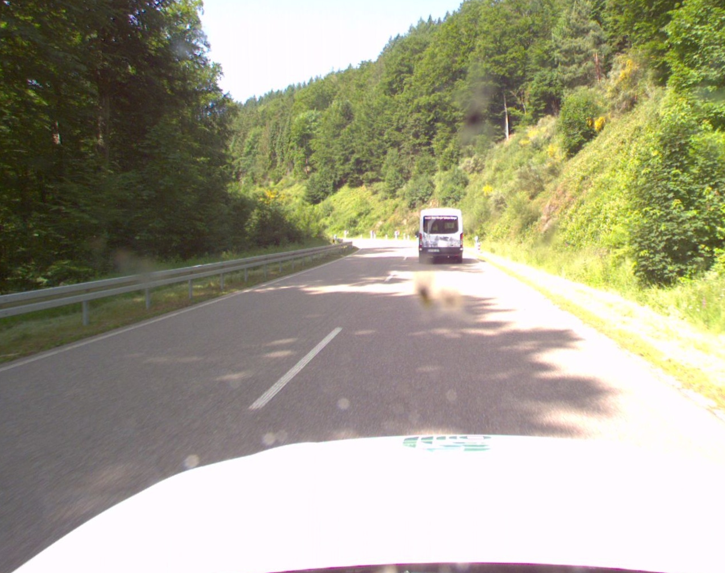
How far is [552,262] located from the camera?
21888 millimetres

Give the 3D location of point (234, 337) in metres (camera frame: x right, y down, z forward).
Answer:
(-1.81, 0.70, 8.61)

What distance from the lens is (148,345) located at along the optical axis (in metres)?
8.34

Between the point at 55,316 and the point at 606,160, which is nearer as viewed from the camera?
the point at 55,316

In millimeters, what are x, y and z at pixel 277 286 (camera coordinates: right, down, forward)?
(-2285, -50, 16325)

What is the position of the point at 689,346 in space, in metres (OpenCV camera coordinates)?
(4.03, 0.75, 6.41)

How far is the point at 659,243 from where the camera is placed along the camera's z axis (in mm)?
11163

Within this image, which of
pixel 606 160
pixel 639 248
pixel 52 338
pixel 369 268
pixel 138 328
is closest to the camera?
pixel 52 338

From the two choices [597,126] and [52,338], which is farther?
[597,126]

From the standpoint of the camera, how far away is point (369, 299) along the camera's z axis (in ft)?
41.0

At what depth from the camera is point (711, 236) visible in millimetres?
11042

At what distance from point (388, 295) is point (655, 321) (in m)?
6.34

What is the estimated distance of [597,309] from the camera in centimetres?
969

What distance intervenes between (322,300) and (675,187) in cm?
793

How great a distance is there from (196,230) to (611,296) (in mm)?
19878

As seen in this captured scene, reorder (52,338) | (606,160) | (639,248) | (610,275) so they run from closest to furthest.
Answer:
(52,338) → (639,248) → (610,275) → (606,160)

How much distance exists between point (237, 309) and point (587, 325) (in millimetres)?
6895

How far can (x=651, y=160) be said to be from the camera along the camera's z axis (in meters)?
11.4

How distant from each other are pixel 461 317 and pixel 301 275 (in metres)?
11.1

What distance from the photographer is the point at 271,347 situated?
25.2 feet

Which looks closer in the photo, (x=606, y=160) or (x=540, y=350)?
(x=540, y=350)

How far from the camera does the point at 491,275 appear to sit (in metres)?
17.7

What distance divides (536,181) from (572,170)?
3.89 m
